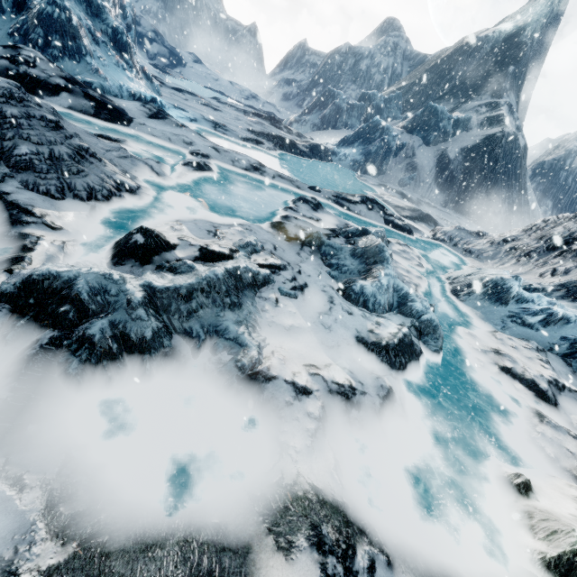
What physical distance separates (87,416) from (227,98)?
6371 cm

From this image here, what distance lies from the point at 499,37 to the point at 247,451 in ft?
231

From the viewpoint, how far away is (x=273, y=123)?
34438 millimetres

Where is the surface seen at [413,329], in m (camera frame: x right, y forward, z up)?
(2.98, 6.89, -0.98)

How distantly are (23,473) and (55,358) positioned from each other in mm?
1233

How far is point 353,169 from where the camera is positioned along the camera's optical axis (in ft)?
109

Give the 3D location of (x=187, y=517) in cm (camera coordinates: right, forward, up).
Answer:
(-97, 279, -221)

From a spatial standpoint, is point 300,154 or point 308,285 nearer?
point 308,285

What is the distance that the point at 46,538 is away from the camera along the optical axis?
2221 mm

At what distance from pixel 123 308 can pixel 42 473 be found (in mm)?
1939

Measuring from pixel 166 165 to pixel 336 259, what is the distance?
708 cm

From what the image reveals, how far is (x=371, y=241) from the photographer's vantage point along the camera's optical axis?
8.69 m

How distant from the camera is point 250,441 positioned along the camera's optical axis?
371 centimetres

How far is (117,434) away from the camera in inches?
128

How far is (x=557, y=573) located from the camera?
3488mm

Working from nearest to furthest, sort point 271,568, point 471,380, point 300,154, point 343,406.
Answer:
point 271,568
point 343,406
point 471,380
point 300,154

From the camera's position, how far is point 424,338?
6.96 meters

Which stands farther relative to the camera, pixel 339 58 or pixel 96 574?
pixel 339 58

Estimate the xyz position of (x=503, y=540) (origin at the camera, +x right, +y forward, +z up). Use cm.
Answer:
(292, 392, -342)

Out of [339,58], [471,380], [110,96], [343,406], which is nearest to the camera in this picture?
[343,406]

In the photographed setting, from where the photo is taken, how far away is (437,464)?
15.0ft

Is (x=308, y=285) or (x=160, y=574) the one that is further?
(x=308, y=285)

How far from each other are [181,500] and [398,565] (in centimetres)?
236
